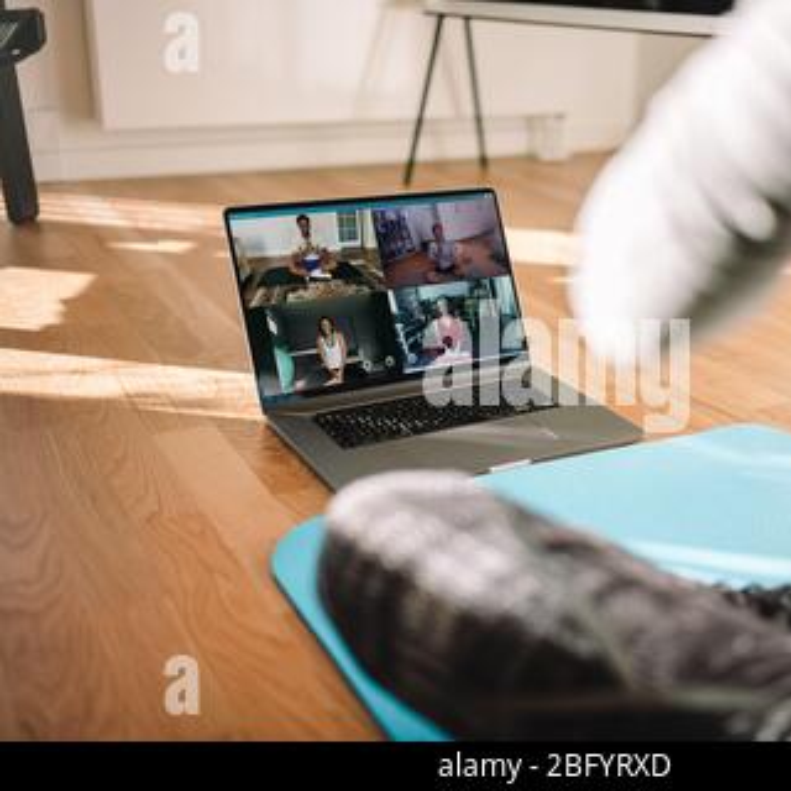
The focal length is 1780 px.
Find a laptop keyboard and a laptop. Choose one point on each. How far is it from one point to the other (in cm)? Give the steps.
Laptop keyboard: pixel (409, 418), depth ≈ 190.0 cm
Laptop: pixel (399, 337), depth ≈ 194.4 cm
Difference across the image ≈ 9.0 cm
Depth difference = 194.4 - 190.0 = 4.4 cm
Distance = √(difference across the image² + depth difference²) = √(9.0² + 4.4²) = 10.0 cm
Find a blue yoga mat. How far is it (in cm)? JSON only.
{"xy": [653, 520], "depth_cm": 172.7}
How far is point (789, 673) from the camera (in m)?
1.193
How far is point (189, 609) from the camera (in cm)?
160.9
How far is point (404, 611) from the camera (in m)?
1.168
